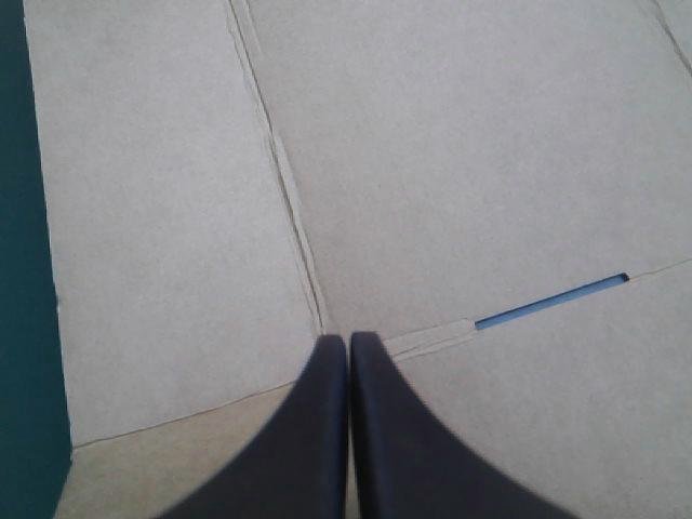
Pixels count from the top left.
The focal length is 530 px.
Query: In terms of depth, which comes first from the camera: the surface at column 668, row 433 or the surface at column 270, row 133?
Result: surface at column 668, row 433
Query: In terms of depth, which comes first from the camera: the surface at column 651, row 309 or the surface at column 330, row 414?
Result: surface at column 330, row 414
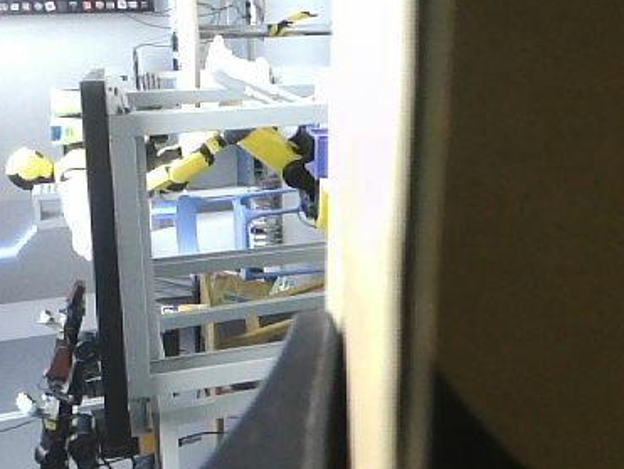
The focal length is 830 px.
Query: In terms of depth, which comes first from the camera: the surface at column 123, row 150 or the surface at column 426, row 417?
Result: surface at column 426, row 417
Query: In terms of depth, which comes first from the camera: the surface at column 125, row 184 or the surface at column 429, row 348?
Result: surface at column 429, row 348
